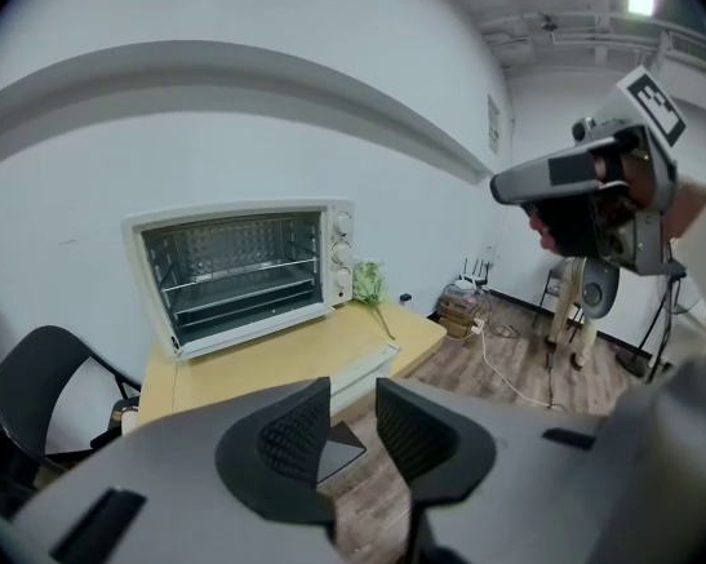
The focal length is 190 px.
(1) camera to pixel 275,143 longer than camera to pixel 502,140? Reply YES or NO.
Solution: NO
(2) What's the range from the camera to pixel 336,269? Report lengths in centimeters.
Solution: ~44.3 cm
(3) Pixel 252,251 is how far from the camera? Report lengths in centimeters.
Solution: ~54.9 cm
